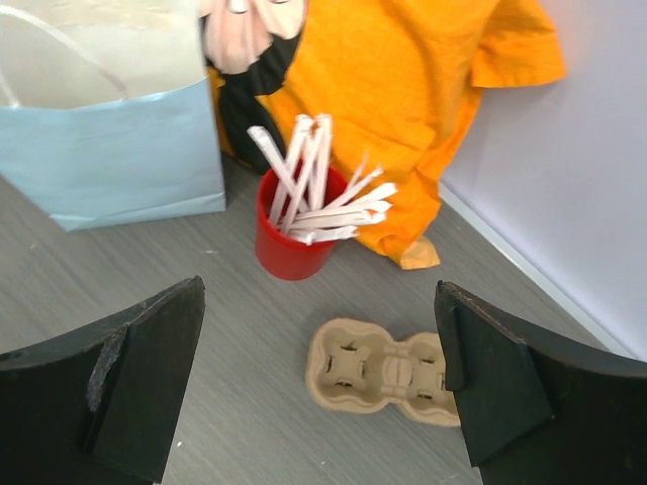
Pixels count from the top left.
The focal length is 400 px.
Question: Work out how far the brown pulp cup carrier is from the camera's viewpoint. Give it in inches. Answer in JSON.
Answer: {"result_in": 19.8}

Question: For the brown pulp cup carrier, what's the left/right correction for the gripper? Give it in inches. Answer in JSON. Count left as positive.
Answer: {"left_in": -1.9}

